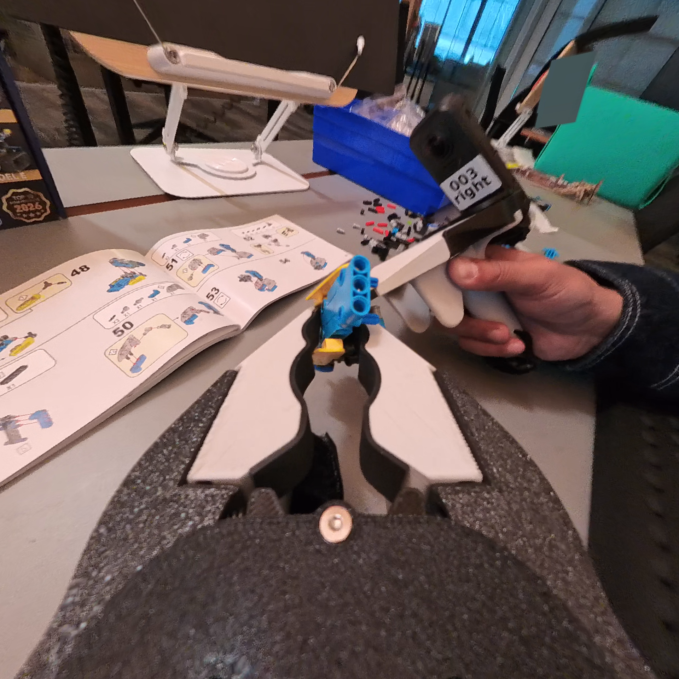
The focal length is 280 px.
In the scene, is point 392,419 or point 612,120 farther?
point 612,120

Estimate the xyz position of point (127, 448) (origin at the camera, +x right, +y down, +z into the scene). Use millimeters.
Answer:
(-119, 61, 160)

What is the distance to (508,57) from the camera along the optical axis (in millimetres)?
4864

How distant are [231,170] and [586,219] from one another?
2.960ft

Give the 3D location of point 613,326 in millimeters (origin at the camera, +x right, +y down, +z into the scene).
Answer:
(210, -10, 218)

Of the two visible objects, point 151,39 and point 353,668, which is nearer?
point 353,668

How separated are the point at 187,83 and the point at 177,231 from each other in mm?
143

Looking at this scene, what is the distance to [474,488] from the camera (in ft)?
0.202

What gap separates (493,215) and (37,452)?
0.280m

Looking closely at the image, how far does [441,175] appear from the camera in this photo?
0.776 feet

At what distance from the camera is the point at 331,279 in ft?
0.422

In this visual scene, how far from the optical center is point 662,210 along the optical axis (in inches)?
32.26

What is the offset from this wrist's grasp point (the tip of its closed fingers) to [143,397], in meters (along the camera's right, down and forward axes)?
(-0.124, 0.051, 0.028)

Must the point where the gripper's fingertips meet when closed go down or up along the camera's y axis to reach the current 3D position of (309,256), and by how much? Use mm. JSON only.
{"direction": "up", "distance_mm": 82}

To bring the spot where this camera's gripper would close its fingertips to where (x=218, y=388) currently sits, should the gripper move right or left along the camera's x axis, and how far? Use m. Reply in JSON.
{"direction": "left", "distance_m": 0.037}

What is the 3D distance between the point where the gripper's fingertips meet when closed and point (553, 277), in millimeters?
151

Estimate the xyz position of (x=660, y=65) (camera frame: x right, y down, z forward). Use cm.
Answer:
(448.7, -382.4, 398.3)

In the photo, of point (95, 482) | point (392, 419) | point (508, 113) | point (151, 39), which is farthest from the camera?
point (508, 113)

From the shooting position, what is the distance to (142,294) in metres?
0.209

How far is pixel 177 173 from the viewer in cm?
39.4

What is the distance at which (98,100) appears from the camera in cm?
237.7

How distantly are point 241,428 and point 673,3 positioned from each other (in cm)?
731.2

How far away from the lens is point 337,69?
14.70 inches

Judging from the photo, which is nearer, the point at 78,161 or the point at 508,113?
the point at 78,161

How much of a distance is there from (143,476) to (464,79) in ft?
21.292

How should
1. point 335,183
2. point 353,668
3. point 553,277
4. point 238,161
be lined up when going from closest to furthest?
point 353,668, point 553,277, point 238,161, point 335,183

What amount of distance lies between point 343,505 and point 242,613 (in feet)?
0.428
